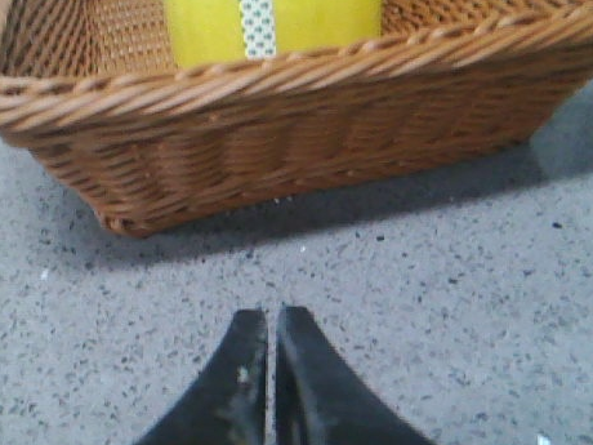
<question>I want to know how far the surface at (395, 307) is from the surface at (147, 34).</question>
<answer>24.3 cm.</answer>
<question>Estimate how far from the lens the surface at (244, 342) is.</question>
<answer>9.7 cm.</answer>
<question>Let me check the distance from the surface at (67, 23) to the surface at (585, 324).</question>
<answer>27.3 cm.</answer>
